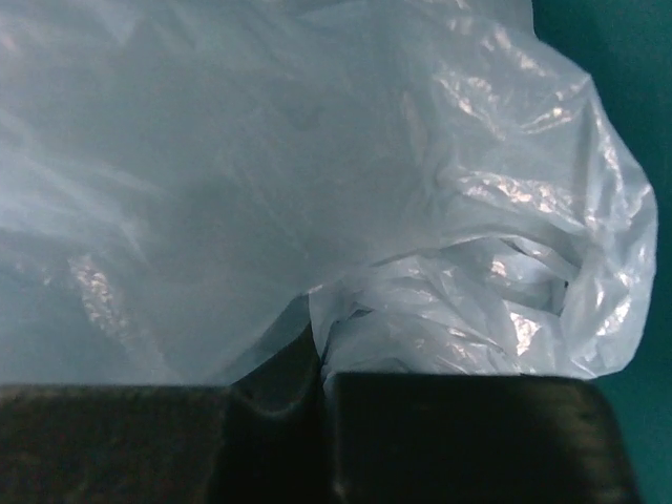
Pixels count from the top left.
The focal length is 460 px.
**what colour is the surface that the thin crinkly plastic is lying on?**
dark teal green

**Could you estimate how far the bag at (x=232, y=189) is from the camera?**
19.4 centimetres.

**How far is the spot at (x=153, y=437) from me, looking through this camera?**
3.1 centimetres.

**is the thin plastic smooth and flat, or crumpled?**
crumpled, especially on the right

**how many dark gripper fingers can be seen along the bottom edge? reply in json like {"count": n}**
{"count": 2}

